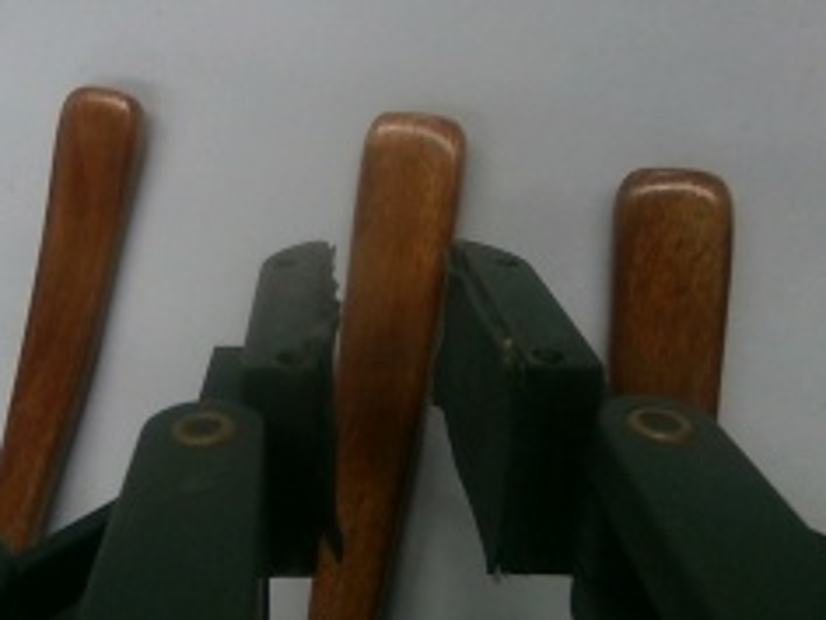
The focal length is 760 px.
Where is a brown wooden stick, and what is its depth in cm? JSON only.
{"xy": [96, 141], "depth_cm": 13.1}
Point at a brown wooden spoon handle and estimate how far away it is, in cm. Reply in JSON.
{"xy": [673, 208], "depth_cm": 10.7}
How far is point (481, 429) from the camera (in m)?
0.081
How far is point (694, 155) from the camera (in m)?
0.115
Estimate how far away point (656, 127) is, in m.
0.117
